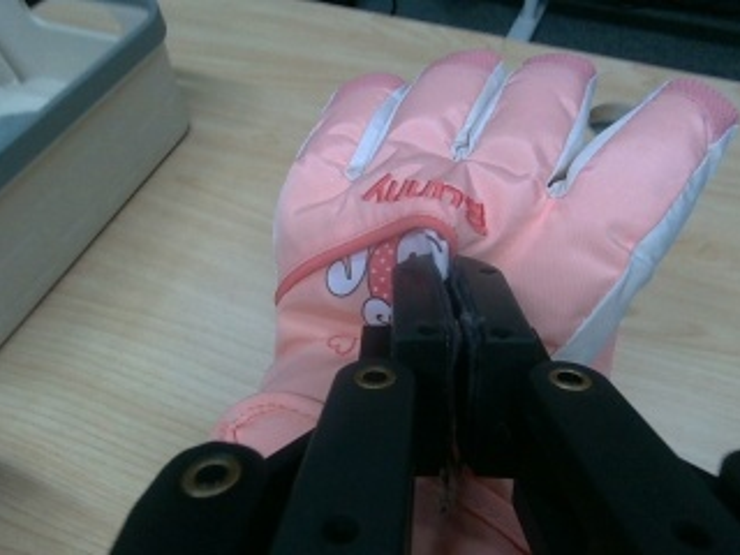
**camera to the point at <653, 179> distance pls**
about 0.130 m

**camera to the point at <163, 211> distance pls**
about 0.337 m

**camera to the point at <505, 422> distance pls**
about 0.079 m

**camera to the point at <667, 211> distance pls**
about 0.127 m

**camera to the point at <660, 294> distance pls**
about 0.281 m

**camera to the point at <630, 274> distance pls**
about 0.124 m

